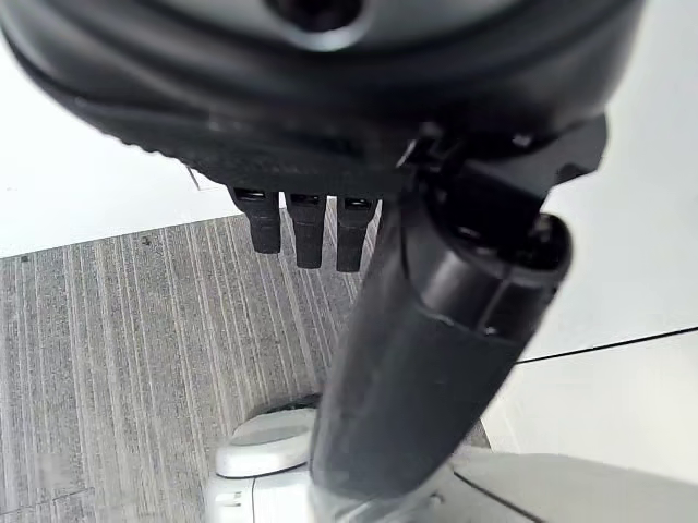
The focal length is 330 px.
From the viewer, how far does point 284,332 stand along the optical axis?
0.626m

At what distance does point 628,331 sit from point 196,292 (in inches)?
25.70

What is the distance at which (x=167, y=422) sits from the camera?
55.6 cm

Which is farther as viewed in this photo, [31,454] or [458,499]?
[31,454]

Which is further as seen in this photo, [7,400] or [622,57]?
[7,400]

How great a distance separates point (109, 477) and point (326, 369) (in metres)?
0.375

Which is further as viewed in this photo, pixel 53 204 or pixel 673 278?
pixel 53 204

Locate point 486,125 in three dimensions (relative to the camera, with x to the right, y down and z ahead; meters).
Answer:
(0.019, -0.023, 0.051)

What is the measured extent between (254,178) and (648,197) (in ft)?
0.976

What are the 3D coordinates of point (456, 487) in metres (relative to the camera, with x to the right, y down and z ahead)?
(0.030, 0.070, 0.109)

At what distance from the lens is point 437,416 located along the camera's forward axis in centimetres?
6.6

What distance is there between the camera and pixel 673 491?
9.6cm

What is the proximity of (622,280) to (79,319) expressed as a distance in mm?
797

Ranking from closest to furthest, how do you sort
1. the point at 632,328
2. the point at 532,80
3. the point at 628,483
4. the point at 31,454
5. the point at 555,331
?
the point at 532,80, the point at 628,483, the point at 632,328, the point at 555,331, the point at 31,454

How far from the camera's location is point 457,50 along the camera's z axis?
4.2 centimetres

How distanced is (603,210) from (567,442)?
1.018 ft

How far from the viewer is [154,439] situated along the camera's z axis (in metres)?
0.545

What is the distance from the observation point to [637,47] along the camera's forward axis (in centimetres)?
22.5

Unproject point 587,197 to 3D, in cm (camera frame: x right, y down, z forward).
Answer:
(20.2, -7.0, 30.1)

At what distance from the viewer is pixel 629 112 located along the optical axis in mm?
245

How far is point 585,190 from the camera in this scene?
0.987 ft

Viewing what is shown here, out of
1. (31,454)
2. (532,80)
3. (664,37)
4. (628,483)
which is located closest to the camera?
(532,80)

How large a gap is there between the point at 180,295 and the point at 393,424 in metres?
0.661
